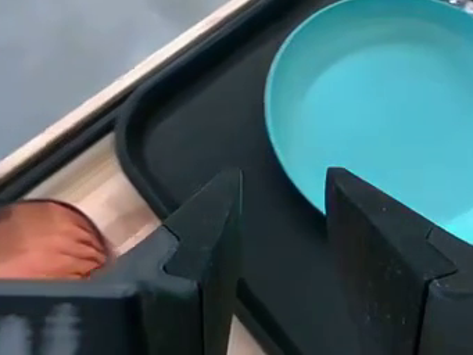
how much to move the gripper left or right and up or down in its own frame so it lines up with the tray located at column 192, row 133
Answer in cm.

The alignment correction needed for the tray located at column 192, row 133 in gripper coordinates is 6.6 cm left and 11.1 cm down.

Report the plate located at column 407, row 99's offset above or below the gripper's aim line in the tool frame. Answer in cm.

The TCP, moving up or down in the tool frame to center on the plate located at column 407, row 99, needs to go 8.2 cm down.

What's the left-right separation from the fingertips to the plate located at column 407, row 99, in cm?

Compared with the fingertips, the plate located at column 407, row 99 sits off to the side by 14.3 cm right.

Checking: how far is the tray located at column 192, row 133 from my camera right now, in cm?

The distance between the lens and the tray located at column 192, row 133 is 43.2 cm.

